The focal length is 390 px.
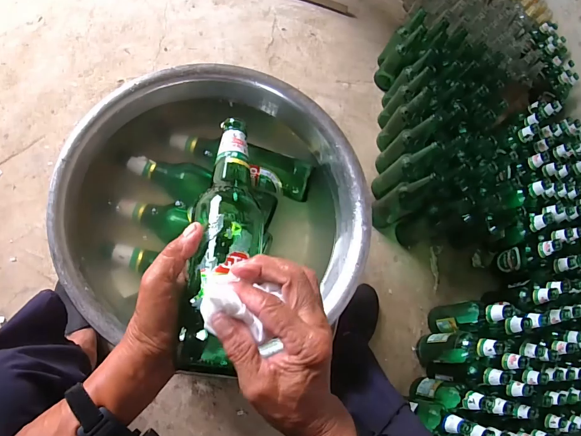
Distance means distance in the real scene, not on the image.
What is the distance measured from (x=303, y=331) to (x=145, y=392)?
150 mm

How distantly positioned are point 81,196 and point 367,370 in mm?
530

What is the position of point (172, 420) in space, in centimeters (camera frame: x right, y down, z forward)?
(-22.3, 41.5, 68.2)

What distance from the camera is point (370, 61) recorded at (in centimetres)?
112.1

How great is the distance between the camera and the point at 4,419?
23.7 cm

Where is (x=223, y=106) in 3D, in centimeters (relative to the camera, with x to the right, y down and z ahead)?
(-11.0, -19.6, 64.9)

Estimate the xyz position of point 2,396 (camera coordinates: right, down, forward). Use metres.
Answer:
(-0.245, 0.158, 0.240)

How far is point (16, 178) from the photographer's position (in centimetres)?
72.7

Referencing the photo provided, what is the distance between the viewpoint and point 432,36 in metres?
0.946

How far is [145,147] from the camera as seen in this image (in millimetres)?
584

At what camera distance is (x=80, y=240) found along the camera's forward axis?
491mm

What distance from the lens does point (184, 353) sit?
284 mm

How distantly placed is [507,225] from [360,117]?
49.4 cm

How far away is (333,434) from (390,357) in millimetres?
639

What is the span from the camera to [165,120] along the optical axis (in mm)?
614

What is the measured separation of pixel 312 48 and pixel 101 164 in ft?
2.483

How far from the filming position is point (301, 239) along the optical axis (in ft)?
2.072

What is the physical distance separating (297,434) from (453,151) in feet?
2.486
